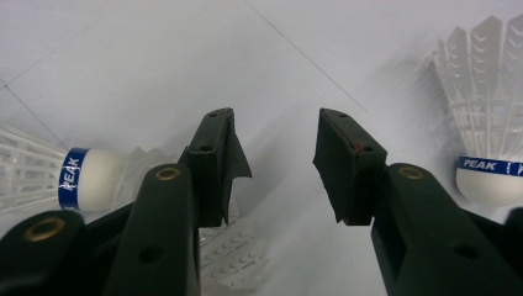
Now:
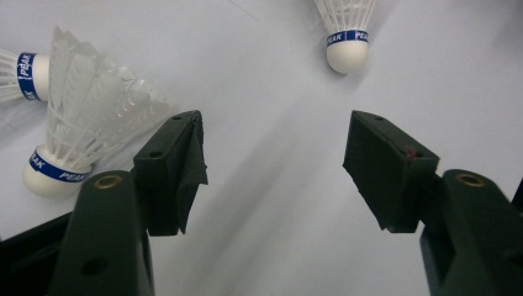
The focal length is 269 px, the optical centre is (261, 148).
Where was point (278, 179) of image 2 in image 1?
out of view
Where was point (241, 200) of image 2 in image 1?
out of view
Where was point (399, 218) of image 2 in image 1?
on the gripper
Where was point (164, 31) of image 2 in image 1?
[246, 111]
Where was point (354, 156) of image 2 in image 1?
on the gripper
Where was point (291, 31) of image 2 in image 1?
[407, 129]
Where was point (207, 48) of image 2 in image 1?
[299, 142]
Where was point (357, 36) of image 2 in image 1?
[519, 171]
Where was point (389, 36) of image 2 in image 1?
out of view
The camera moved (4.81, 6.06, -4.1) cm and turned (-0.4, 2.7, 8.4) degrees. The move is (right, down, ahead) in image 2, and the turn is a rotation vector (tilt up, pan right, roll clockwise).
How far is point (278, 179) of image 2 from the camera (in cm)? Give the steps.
Match in image 1: out of view, so can't triangulate
Depth by eye: about 16.4 cm
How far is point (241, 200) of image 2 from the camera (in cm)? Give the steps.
Match in image 1: out of view, so can't triangulate
Depth by eye: about 15.9 cm
